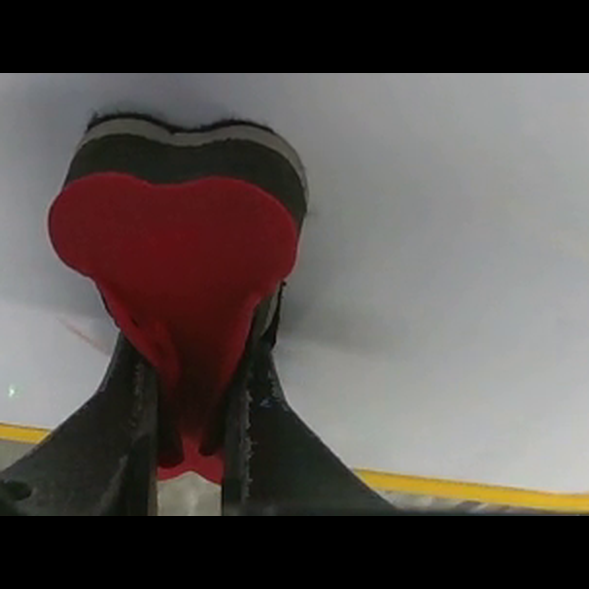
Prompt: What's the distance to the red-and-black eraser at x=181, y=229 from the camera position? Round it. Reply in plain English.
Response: The red-and-black eraser at x=181, y=229 sits 4 in from the camera.

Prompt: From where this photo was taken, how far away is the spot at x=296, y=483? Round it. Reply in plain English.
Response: The camera's distance to the spot at x=296, y=483 comes out to 3 in.

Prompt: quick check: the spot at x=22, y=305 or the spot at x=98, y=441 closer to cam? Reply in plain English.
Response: Measured from the camera, the closer of the spot at x=22, y=305 and the spot at x=98, y=441 is the spot at x=98, y=441.

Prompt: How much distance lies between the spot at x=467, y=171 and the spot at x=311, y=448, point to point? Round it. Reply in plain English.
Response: In the real scene, the spot at x=467, y=171 and the spot at x=311, y=448 are separated by 2 in, point to point.

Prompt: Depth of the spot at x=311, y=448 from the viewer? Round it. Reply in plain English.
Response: Measured from the camera, the spot at x=311, y=448 is 4 in away.

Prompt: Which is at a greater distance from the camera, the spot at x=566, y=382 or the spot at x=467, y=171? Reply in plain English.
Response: Between the spot at x=566, y=382 and the spot at x=467, y=171, the greater distance from the camera belongs to the spot at x=566, y=382.

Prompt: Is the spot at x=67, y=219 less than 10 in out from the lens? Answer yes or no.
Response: Yes

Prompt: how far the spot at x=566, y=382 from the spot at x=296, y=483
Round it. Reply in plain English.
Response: The distance of the spot at x=566, y=382 from the spot at x=296, y=483 is about 3 in.

